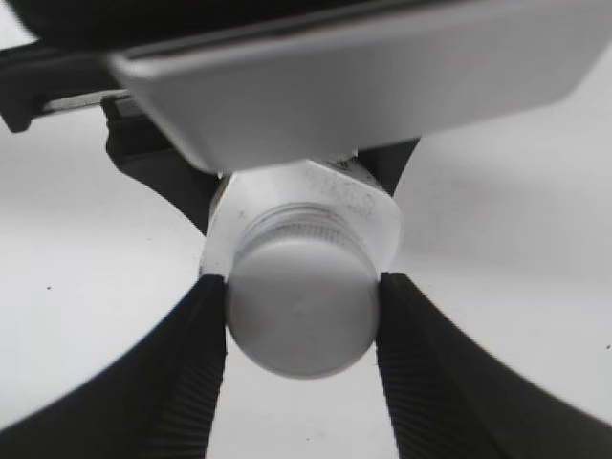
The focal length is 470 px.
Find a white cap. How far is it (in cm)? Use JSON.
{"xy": [302, 296], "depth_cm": 11.6}
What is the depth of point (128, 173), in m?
0.137
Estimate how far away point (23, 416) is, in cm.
26.7
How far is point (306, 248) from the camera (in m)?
0.114
